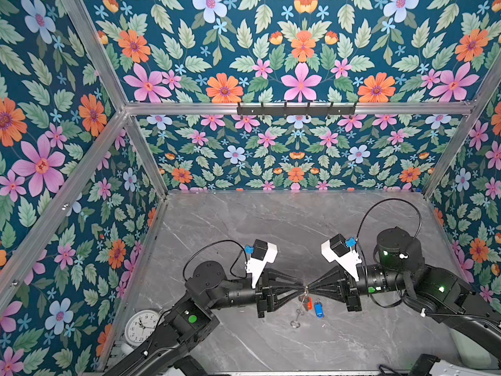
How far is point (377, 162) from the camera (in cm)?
115.8
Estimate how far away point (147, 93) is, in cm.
92.2
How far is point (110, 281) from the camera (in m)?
0.92
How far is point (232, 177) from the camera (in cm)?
120.8
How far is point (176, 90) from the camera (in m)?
0.91
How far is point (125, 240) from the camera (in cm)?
101.4
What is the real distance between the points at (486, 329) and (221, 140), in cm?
96.5
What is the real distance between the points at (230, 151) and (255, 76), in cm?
31.8
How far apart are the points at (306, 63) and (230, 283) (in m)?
0.70
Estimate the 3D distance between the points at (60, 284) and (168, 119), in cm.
61.8
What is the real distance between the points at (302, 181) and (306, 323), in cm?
60.9
